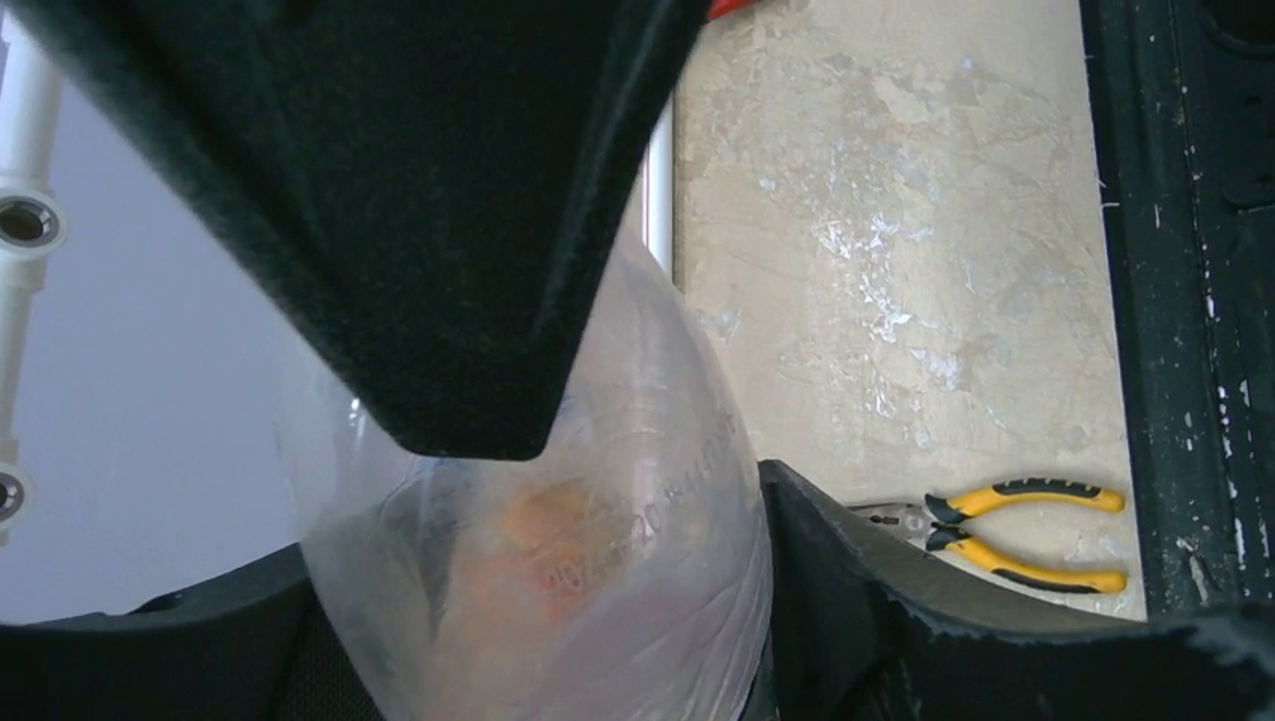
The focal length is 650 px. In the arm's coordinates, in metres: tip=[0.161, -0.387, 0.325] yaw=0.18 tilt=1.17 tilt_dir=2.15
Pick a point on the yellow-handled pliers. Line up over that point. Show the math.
Yellow-handled pliers: at (922, 524)
Going straight down, the gripper lands at: (991, 478)
Gap right in the image ≈ -0.039 m
Gap up in the image ≈ -0.028 m
Image right, in the arm's axes = (cos(yaw), sin(yaw)) = (cos(0.18), sin(0.18)) = (0.984, 0.179)
Image up, in the arm's axes = (-sin(yaw), cos(yaw)) = (-0.179, 0.984)
Move = gap right · image right + gap up · image up = -0.039 · (0.984, 0.179) + (-0.028) · (-0.179, 0.984) = (-0.033, -0.035) m
Target = tip + move = (0.161, -0.387) + (-0.033, -0.035) = (0.128, -0.422) m
Distance to move = √((-0.033)² + (-0.035)²) = 0.048 m
Lined up already (within 0.02 m)? 0.048 ≥ 0.02, so no
